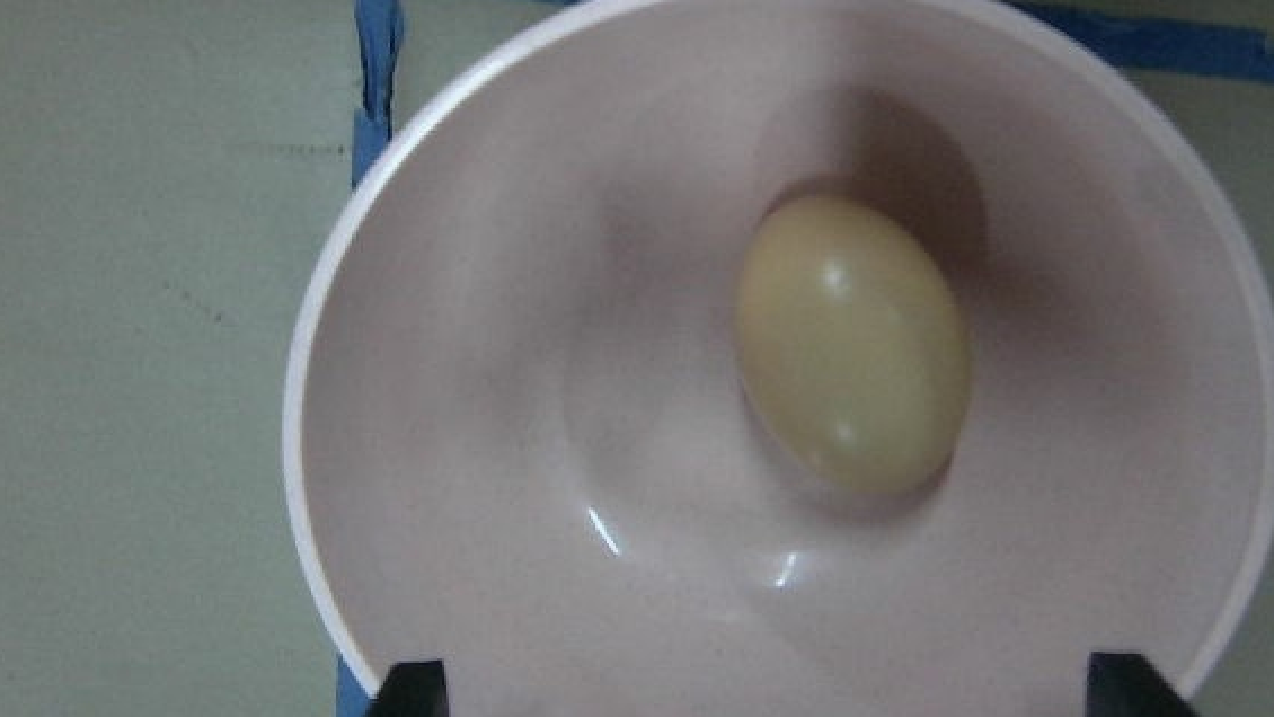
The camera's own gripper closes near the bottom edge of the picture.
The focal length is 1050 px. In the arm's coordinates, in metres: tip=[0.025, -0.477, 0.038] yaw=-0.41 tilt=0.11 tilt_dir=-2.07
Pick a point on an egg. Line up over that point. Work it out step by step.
Egg: at (855, 357)
Spot straight below the gripper: (746, 566)
Offset right in the picture ≈ 0.018 m
Offset up in the picture ≈ 0.046 m
Picture right, in the arm's axes = (cos(yaw), sin(yaw)) = (cos(-0.41), sin(-0.41)) = (0.917, -0.399)
Picture up, in the arm's axes = (-sin(yaw), cos(yaw)) = (0.399, 0.917)
Move = offset right × picture right + offset up × picture up = 0.018 × (0.917, -0.399) + 0.046 × (0.399, 0.917) = (0.035, 0.035) m
New position = tip + move = (0.025, -0.477) + (0.035, 0.035) = (0.060, -0.442) m
Distance to move = √(0.035² + 0.035²) = 0.049 m
Lined up before the move (within 0.02 m)? 0.049 ≥ 0.02, so no
